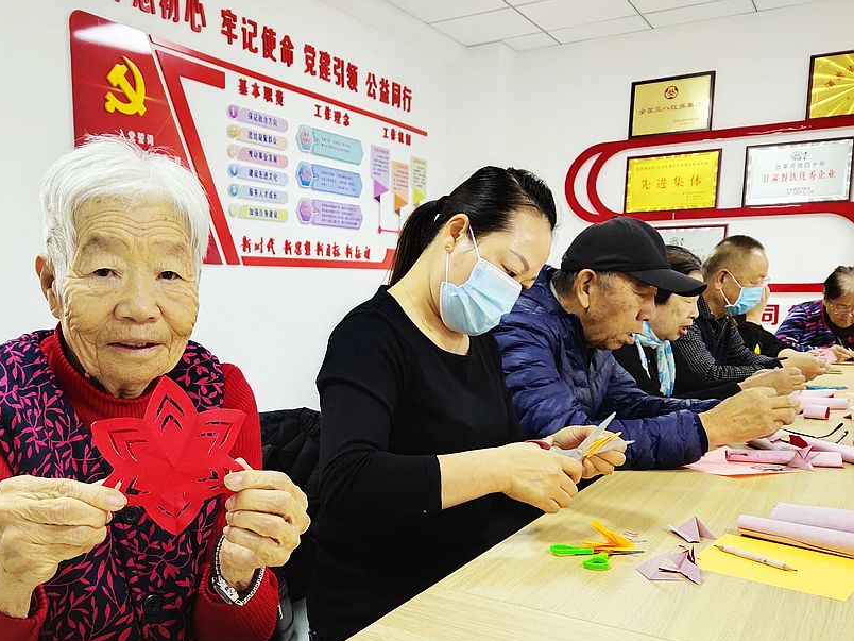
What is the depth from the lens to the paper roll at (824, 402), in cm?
244.0
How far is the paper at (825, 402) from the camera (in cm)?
244.0
